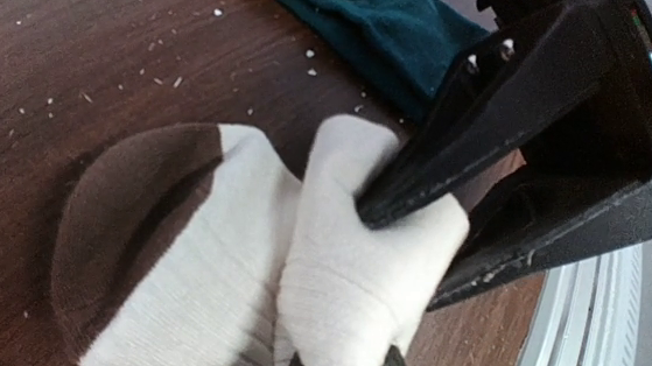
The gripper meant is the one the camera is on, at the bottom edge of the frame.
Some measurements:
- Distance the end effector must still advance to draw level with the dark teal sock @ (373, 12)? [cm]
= 12.1
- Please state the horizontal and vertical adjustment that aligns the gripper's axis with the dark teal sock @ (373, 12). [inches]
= right: 0.5, then up: 3.1
